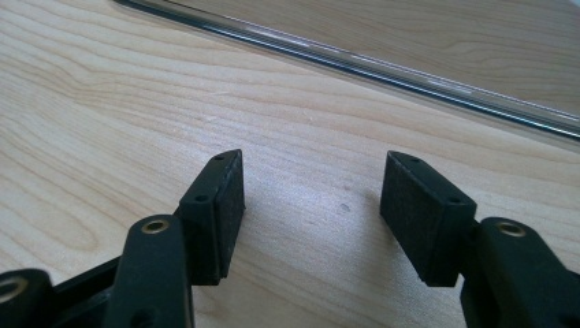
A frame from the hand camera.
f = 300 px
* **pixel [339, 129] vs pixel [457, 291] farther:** pixel [339, 129]
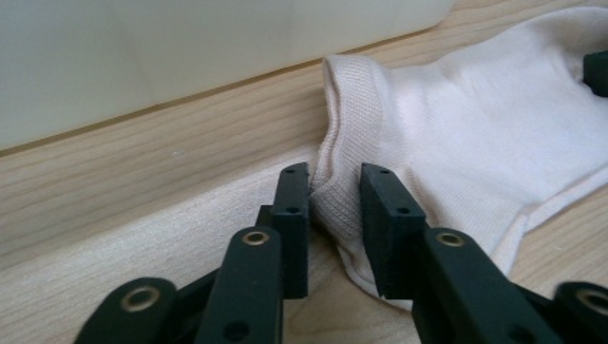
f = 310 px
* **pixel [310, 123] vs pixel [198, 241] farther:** pixel [310, 123]
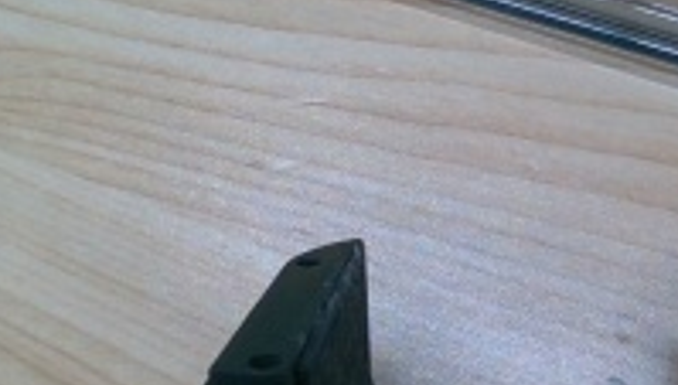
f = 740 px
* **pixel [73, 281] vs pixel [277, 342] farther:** pixel [73, 281]
